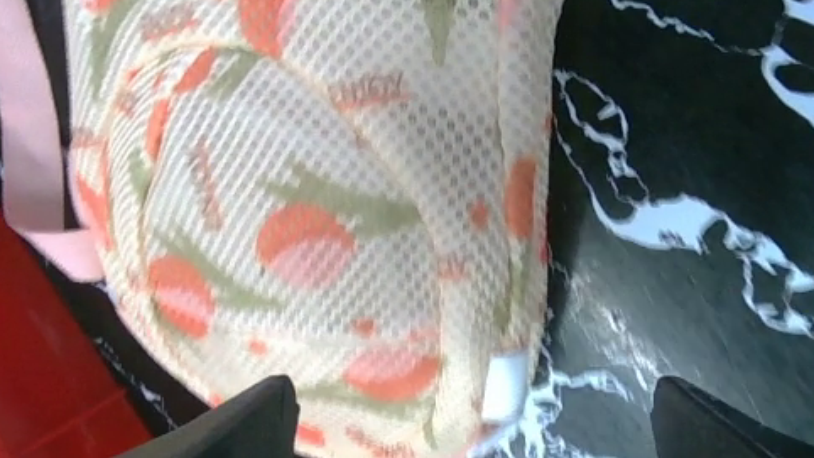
**Question:** Panning which way, right or left, would be sensible if you want the garment-filled red bin @ (29,409) centred in the shot?
[1] left
[2] right
**Answer:** 1

**Question:** Of the left or right border of the picture, which does the garment-filled red bin @ (29,409) sit nearer to?
[1] left
[2] right
**Answer:** 1

